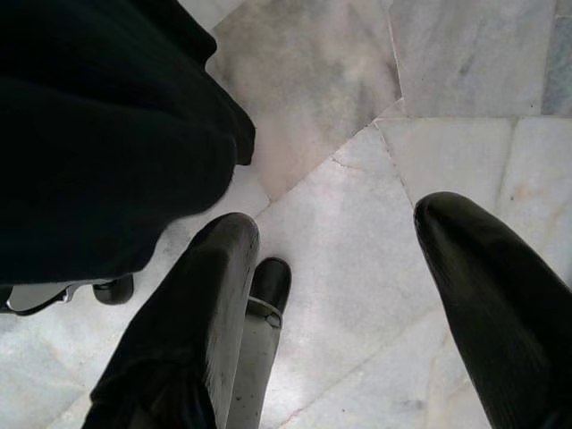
Estimate how far from the lens point (249, 189) is. Give it in cm. Digits only.
64.0
What is the distance between the camera and point (524, 62)? Give it in cm. Digits only.
61.1
ok so point (461, 320) and point (289, 233), which one is further away from the camera in this shot
point (289, 233)
What is the distance between the camera and point (350, 21)? Give it in cm. Digits only.
61.4
Length of the straight line joining point (311, 143) and point (524, 62)? Give it in cm. Digits only.
38.3
Depth to point (329, 187), please. Give it in cm. Digits only.
63.3
Depth reading at point (311, 143)? Give it in cm. Digits only.
63.0
